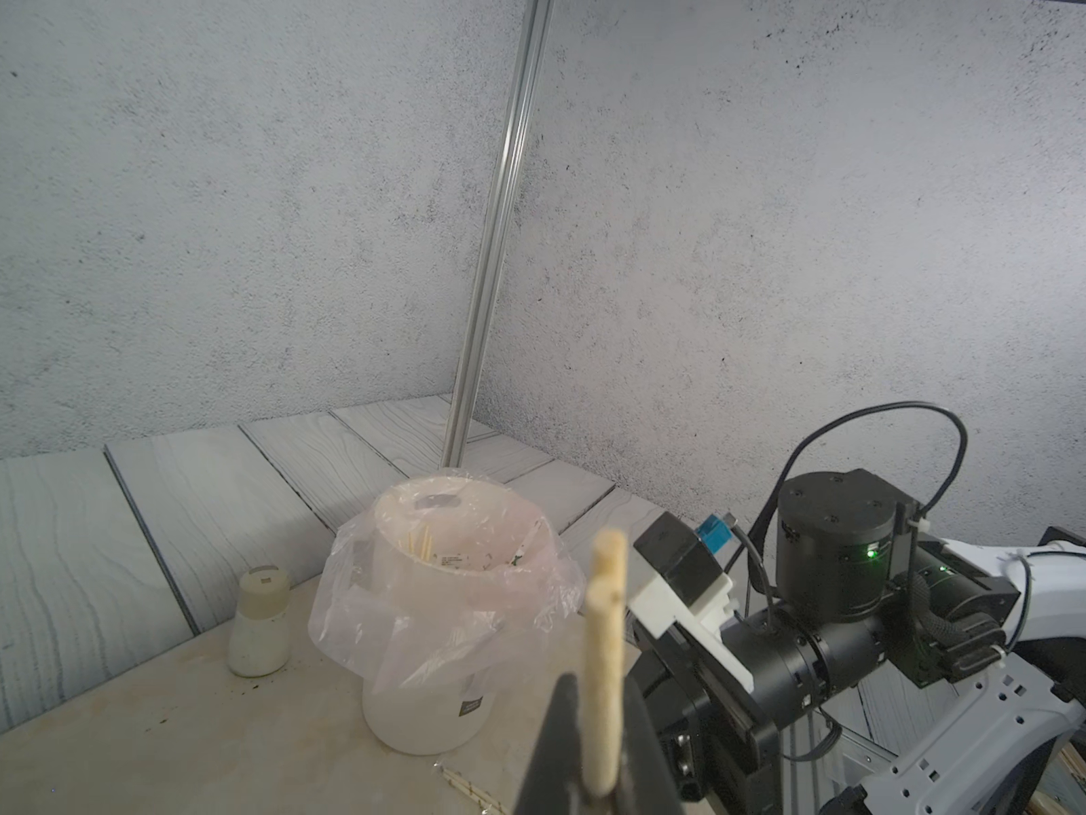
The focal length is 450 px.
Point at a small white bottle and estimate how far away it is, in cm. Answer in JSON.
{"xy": [261, 632], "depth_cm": 51.2}
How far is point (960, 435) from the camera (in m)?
0.56
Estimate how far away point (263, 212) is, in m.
0.48
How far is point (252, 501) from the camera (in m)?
0.58
